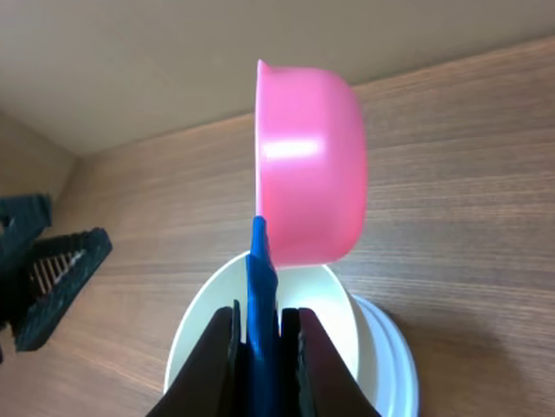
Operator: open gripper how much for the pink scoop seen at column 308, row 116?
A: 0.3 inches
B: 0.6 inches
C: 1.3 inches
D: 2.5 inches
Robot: C: 1.3 inches
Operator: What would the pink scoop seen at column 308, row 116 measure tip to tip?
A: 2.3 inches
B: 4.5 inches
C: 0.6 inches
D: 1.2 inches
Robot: A: 2.3 inches
